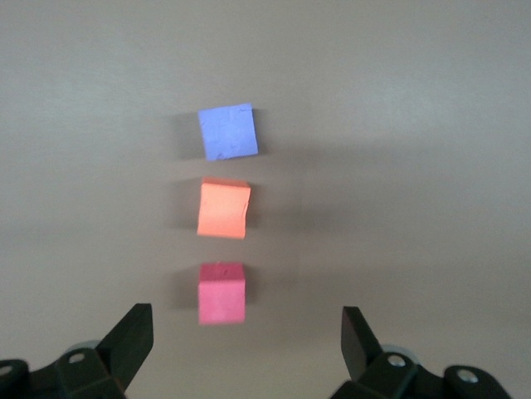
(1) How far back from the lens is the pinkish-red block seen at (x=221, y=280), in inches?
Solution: Approximately 16.7 inches
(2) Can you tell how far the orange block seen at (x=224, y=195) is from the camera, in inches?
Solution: Approximately 15.7 inches
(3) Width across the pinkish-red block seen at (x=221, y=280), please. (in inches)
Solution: Approximately 2.3 inches
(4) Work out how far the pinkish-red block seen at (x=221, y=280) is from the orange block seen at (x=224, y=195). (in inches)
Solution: Approximately 4.5 inches
